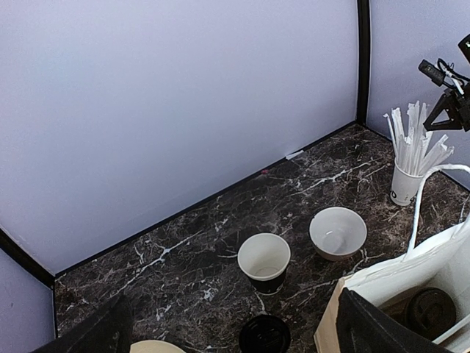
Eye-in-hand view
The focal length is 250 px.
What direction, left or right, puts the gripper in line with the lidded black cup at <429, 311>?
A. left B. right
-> B. right
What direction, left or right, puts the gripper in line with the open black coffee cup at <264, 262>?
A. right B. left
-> A. right
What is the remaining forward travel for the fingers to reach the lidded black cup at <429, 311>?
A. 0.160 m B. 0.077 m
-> B. 0.077 m
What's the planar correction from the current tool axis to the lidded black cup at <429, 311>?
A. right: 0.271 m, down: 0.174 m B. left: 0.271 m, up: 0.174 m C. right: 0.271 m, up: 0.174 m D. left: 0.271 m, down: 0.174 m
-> A. right: 0.271 m, down: 0.174 m
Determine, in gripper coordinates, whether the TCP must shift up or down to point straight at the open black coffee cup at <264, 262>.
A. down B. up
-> A. down
